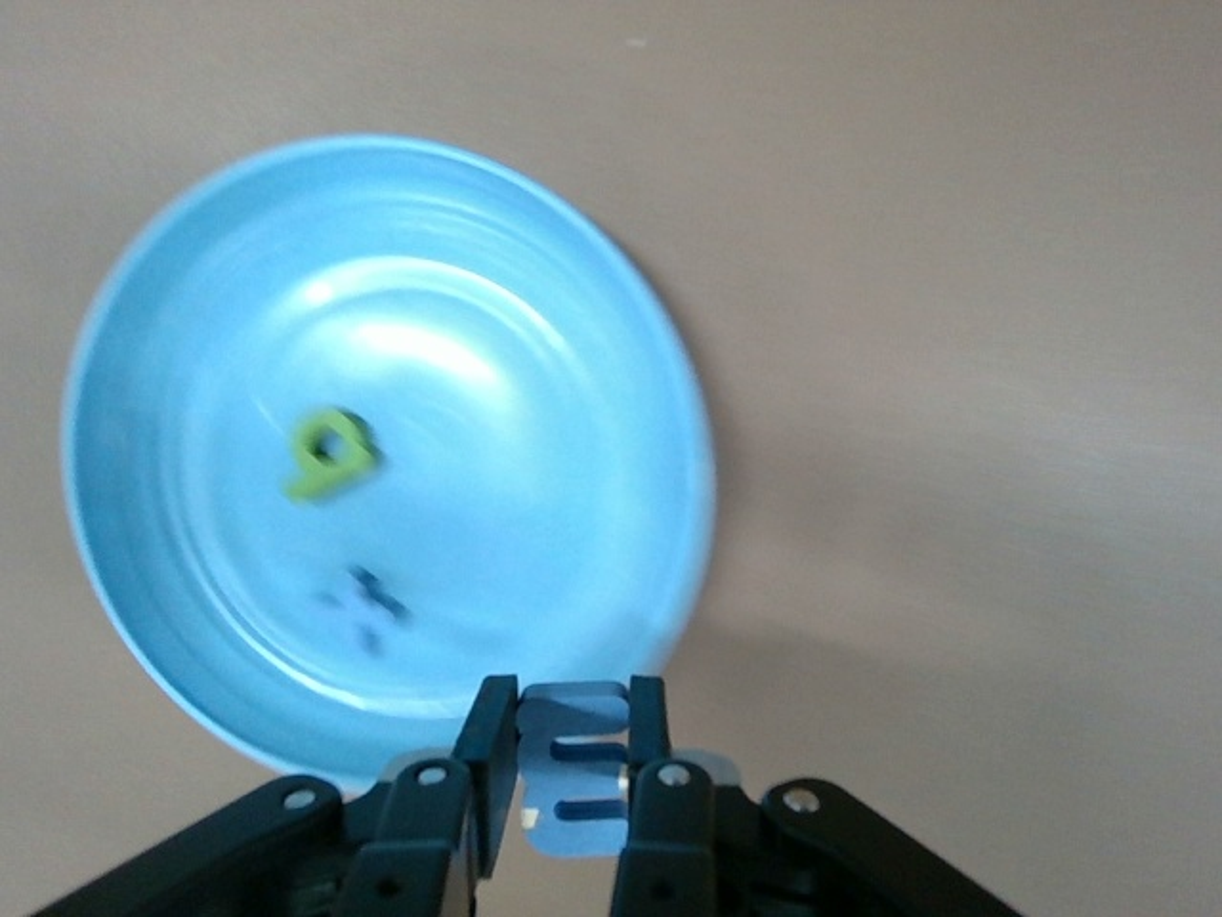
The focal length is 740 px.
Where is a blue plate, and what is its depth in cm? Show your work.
Location: (388, 453)
Edge pixels: (84, 559), (672, 328)
Size in the image = sqrt((672 - 84)^2 + (559 - 328)^2) = 632 px
Physical size: about 19.5 cm
Depth = focal length * physical size / size in the image = 740 * 19.5 / 632 = 22.8 cm
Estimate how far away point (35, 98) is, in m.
0.239
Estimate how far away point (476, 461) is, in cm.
23.6
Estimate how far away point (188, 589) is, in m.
0.243
